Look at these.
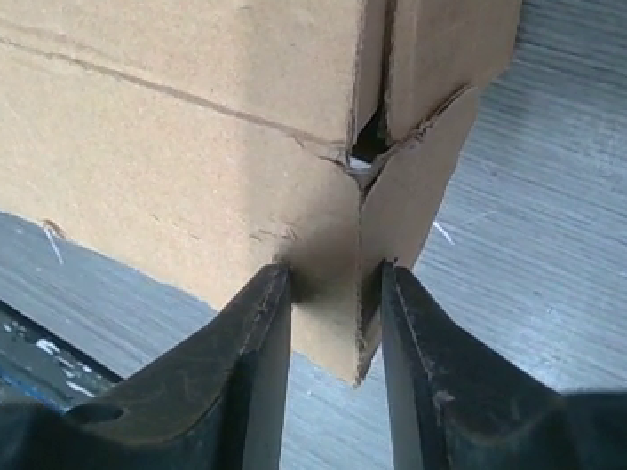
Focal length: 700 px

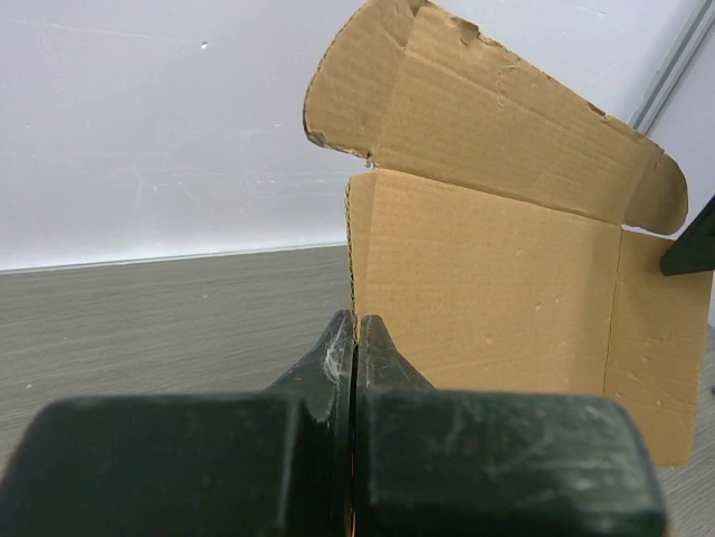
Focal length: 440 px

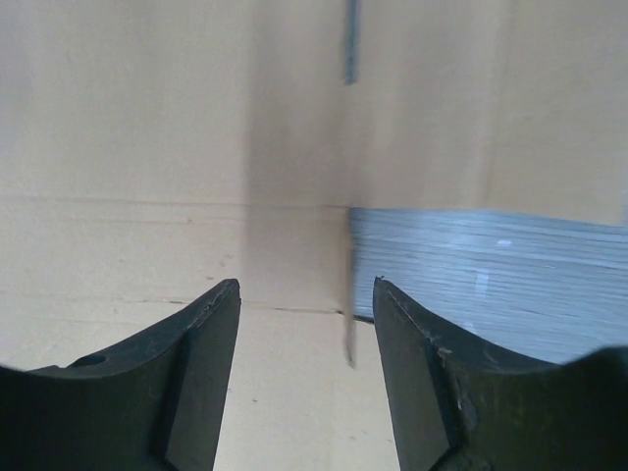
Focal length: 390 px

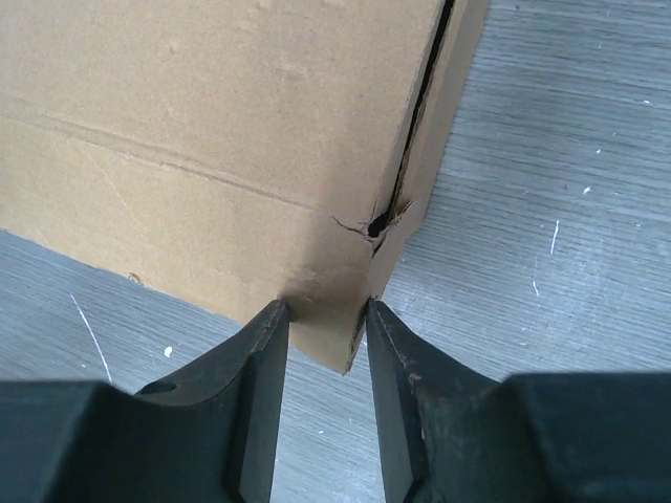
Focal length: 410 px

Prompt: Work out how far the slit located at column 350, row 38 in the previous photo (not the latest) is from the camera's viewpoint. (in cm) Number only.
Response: 17.3

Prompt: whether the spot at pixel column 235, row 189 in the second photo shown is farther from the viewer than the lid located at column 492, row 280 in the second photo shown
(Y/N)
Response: Y

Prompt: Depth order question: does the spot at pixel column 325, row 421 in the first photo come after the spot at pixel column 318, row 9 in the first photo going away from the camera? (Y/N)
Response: Y

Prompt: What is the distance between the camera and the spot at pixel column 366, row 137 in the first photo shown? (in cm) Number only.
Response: 11.9

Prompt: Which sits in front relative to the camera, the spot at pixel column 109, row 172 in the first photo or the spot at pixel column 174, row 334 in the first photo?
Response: spot at pixel column 109, row 172 in the first photo

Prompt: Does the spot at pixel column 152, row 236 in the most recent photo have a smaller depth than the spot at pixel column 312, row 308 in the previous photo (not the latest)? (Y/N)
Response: Y

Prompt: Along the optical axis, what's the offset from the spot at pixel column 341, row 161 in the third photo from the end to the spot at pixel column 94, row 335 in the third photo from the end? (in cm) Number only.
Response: -15.7

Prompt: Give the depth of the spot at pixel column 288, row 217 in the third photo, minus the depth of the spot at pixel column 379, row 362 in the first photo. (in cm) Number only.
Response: -6.0

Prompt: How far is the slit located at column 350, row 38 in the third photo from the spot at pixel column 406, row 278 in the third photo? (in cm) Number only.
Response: 12.1

